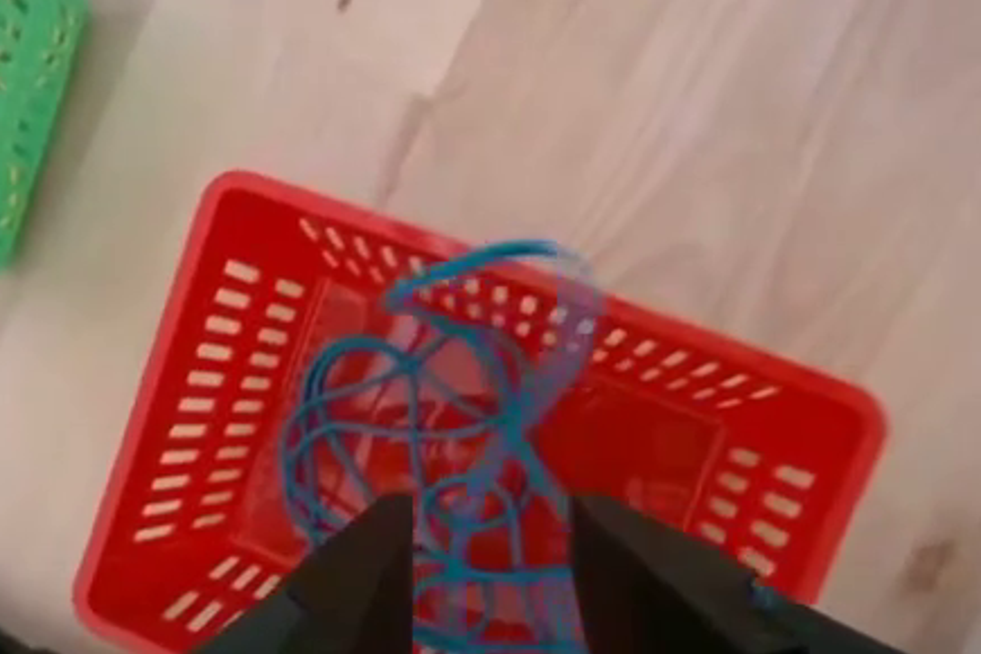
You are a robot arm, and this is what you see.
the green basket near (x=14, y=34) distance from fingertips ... 188 mm
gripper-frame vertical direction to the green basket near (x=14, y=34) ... up
